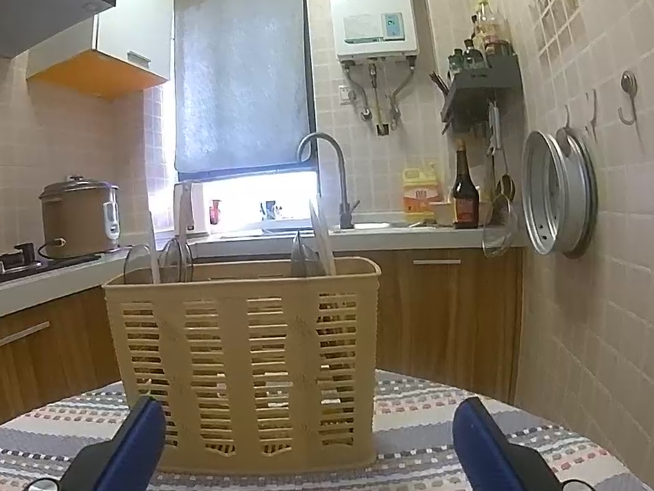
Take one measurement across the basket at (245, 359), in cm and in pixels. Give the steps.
Actual size ~ 16.2 cm
Edge pixels: (241, 262), (249, 473)
Size in pixels = sqrt((249 - 241)**2 + (473 - 262)**2) = 211 px
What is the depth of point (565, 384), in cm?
80.8
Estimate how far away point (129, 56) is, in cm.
126.9
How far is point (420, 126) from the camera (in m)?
1.642
